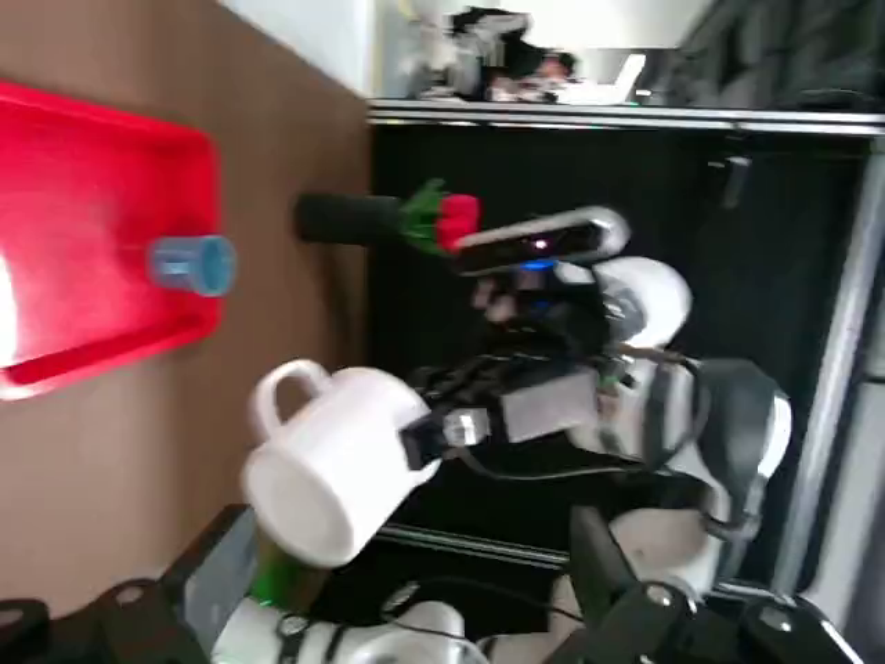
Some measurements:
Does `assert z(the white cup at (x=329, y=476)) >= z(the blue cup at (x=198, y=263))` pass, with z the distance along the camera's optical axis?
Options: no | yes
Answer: no
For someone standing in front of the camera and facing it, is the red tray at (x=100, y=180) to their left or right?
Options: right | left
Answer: right
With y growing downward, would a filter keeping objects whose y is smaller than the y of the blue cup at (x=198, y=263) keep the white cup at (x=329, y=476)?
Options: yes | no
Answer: no
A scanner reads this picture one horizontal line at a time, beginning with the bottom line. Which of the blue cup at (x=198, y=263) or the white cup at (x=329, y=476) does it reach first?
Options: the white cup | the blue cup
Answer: the white cup
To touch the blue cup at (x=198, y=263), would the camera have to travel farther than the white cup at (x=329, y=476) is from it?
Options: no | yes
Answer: yes
